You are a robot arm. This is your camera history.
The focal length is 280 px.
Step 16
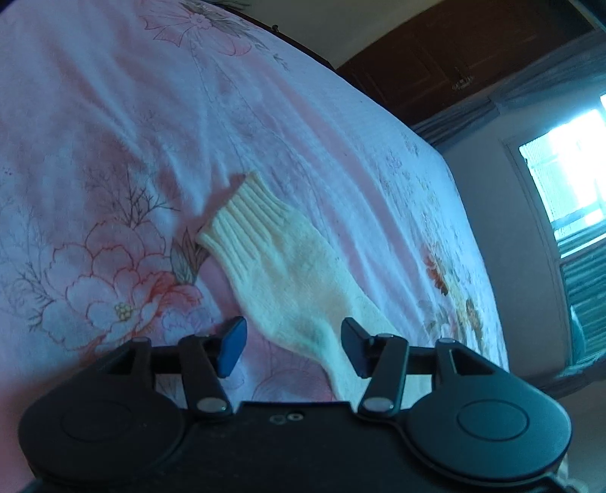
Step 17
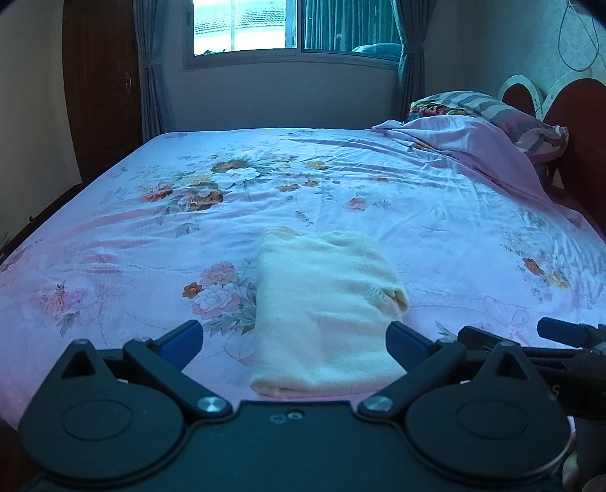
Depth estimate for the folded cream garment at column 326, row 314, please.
About 32.3 cm.
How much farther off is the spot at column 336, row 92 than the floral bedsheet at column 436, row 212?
About 118.8 cm.
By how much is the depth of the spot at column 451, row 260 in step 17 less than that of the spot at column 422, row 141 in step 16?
30.3 cm.
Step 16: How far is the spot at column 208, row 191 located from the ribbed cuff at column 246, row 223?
About 3.1 cm.
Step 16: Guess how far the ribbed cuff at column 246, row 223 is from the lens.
About 17.3 cm.
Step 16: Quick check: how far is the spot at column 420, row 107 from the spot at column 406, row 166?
About 156.0 cm.
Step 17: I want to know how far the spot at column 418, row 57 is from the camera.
About 152.1 cm.
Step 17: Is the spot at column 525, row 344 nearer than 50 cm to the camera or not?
Yes.
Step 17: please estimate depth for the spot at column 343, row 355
About 29.6 cm.
